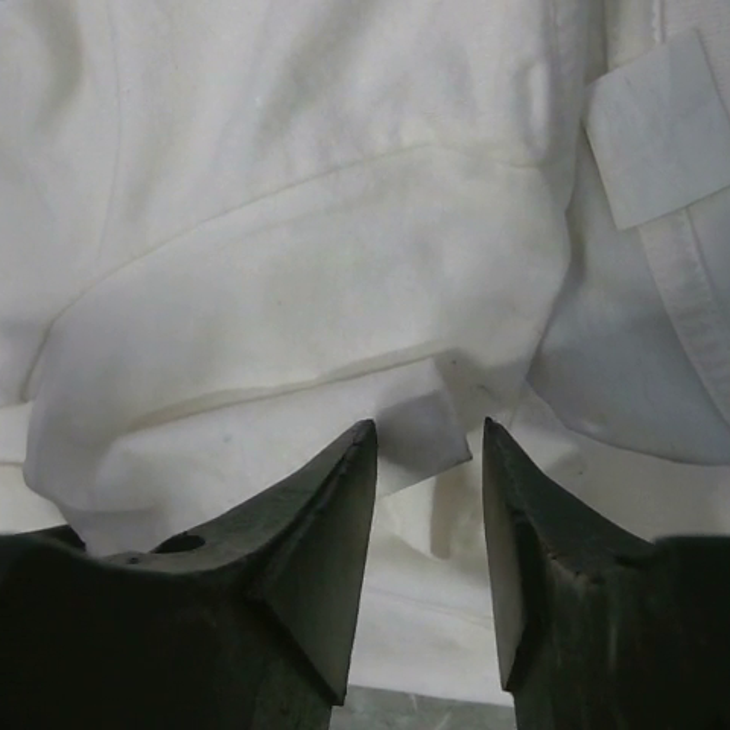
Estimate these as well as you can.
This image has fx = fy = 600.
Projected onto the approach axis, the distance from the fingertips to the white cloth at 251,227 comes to 45mm.
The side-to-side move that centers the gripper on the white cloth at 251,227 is 46mm left.
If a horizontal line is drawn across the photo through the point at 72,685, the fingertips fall above it.
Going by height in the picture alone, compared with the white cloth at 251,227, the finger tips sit lower.
